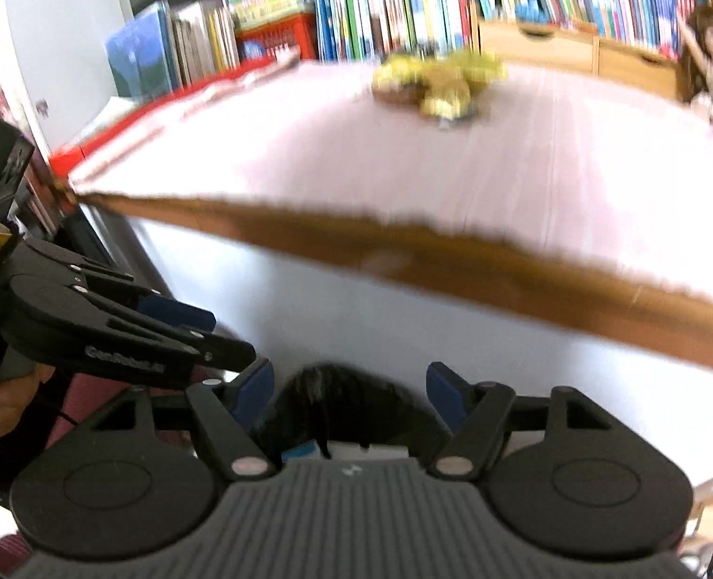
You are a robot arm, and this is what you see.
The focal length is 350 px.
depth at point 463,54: 30.4 centimeters
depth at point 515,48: 51.4 centimeters
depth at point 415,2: 57.2 centimeters
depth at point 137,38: 49.5 centimeters
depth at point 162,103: 49.9 centimeters
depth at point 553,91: 34.9 centimeters
